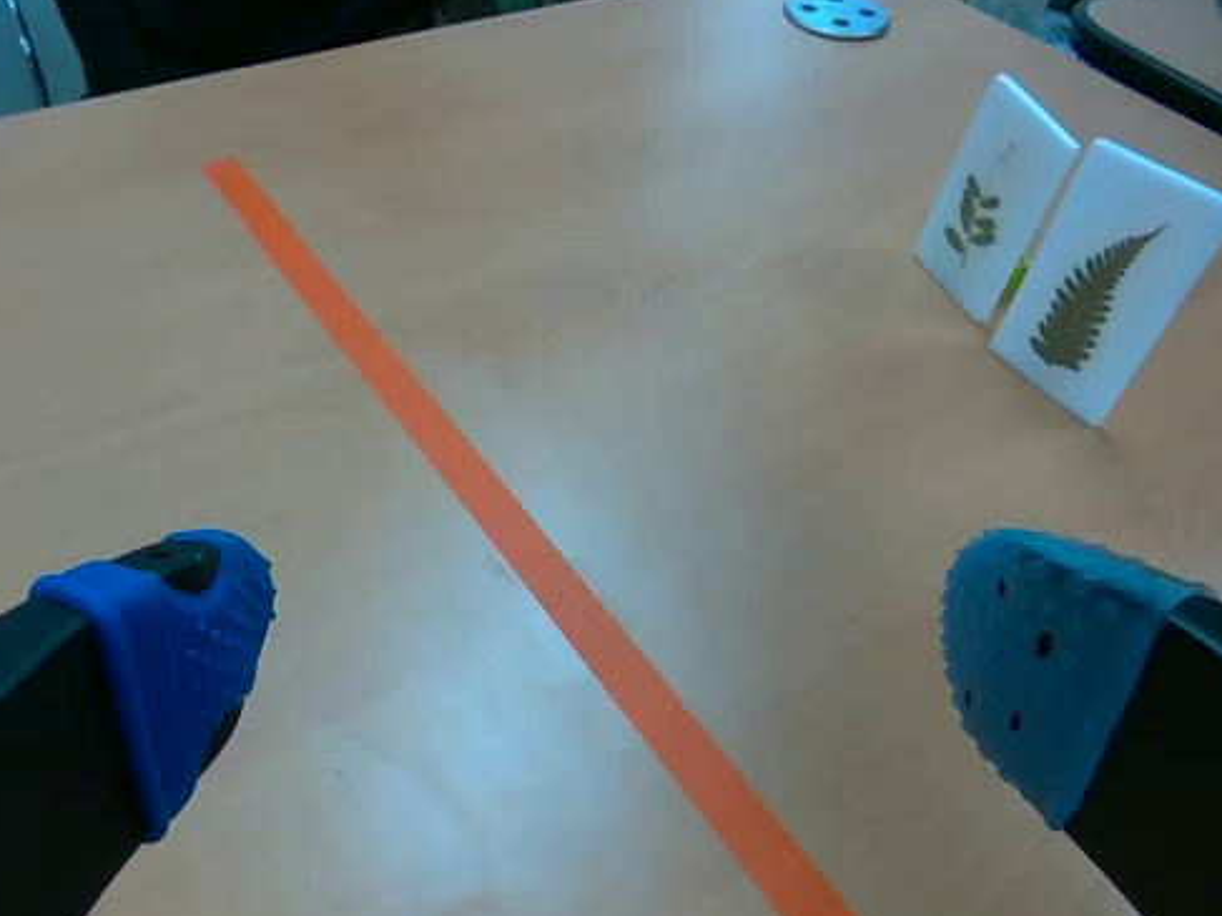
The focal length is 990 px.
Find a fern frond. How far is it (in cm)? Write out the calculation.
Position in the image: (1110, 287)
Edge pixels: (1051, 366), (1117, 244)
Size in the image = sqrt((1117 - 1051)**2 + (366 - 244)**2) = 139 px
Actual size ~ 5.8 cm
Depth = focal length * actual size / size in the image = 990 * 5.8 / 139 = 41.3 cm
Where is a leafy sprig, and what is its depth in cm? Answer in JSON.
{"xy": [982, 207], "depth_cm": 47.7}
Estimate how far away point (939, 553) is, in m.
0.382
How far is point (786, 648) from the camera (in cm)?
34.8
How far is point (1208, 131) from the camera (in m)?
0.634
